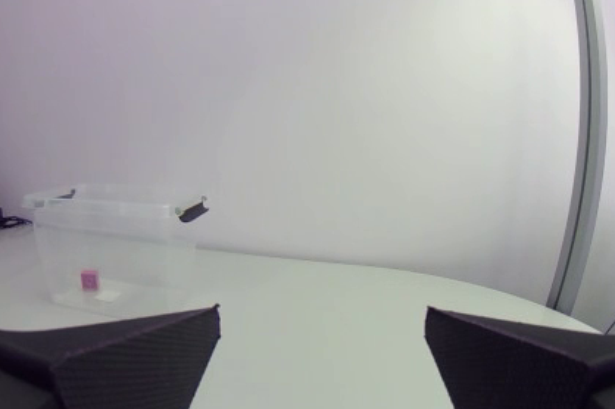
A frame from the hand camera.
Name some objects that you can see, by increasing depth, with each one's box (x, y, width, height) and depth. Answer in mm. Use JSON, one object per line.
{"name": "clear plastic bin", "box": [24, 184, 181, 134], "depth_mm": 383}
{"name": "pink cube", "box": [81, 269, 18, 22], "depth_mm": 394}

